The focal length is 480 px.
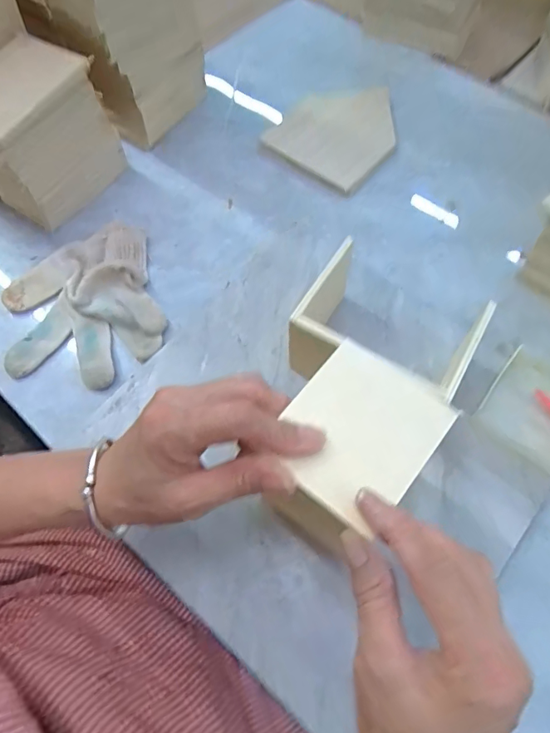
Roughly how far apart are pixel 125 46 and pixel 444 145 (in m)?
0.331

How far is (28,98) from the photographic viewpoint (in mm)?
385

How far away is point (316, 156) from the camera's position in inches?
19.60

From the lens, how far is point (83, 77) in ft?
1.379

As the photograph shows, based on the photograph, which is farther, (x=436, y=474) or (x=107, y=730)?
(x=436, y=474)

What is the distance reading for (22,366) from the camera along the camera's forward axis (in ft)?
1.306

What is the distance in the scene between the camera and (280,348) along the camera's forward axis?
40.4 cm

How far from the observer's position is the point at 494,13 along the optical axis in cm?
60.2

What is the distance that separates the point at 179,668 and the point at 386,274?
0.355 metres

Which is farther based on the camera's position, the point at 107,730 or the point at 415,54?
the point at 415,54

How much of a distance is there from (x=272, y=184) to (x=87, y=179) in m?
0.183

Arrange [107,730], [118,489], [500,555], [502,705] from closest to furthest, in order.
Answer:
[502,705]
[118,489]
[107,730]
[500,555]

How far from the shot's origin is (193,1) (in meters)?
0.469

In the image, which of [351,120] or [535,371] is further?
[351,120]

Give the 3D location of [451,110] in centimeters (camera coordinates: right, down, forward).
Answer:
(19.6, -28.4, 53.5)

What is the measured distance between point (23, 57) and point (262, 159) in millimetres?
226

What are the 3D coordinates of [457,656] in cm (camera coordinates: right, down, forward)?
(7.0, 11.1, 18.3)

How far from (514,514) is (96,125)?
0.489m

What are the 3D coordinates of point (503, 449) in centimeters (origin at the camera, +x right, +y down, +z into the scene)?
(16.9, 6.1, 35.5)

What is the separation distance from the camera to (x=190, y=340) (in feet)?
1.348

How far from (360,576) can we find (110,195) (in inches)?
17.50

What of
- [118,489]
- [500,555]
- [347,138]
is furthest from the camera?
[347,138]

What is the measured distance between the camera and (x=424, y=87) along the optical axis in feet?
1.793
